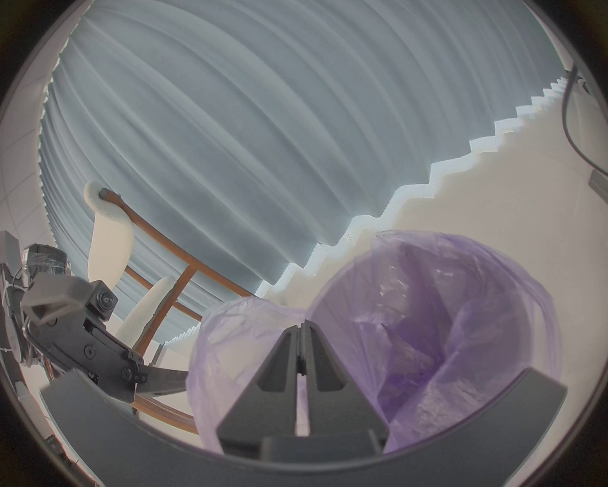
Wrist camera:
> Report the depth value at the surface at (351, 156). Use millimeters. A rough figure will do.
Looks like 483mm.
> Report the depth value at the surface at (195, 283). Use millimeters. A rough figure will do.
Looks like 872mm.
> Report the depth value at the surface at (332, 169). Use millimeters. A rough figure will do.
Looks like 510mm.
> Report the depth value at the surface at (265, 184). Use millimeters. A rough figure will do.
Looks like 547mm.
